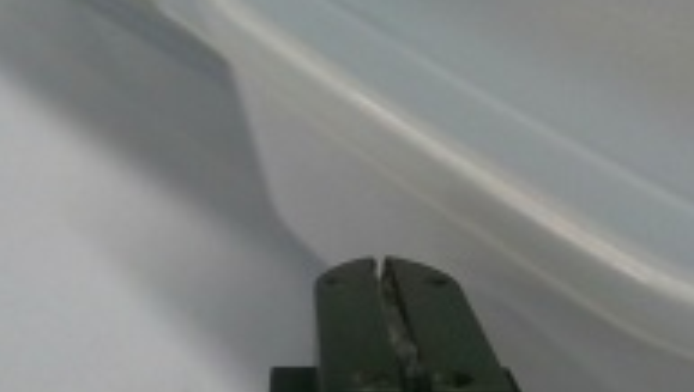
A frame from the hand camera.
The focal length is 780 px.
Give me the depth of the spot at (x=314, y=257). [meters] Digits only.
0.187
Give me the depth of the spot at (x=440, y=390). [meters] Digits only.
0.075
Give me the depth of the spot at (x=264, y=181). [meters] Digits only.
0.202
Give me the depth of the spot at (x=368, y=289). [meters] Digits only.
0.098
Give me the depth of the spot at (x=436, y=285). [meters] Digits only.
0.098
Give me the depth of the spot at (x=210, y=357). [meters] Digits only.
0.172
